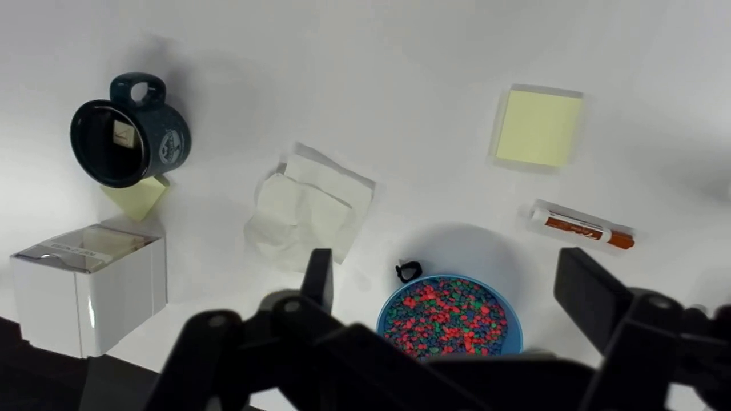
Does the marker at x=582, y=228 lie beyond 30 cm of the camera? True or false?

true

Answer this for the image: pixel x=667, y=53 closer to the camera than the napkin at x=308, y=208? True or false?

true

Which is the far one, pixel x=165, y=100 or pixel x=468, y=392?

pixel x=165, y=100

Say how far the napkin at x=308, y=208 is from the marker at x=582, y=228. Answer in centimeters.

34.2 cm

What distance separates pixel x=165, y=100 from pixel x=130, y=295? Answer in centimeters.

26.9 cm

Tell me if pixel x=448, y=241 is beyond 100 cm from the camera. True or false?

false

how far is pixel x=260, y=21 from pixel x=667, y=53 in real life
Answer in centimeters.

45.4 cm

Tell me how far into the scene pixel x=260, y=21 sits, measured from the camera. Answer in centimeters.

51.0 cm

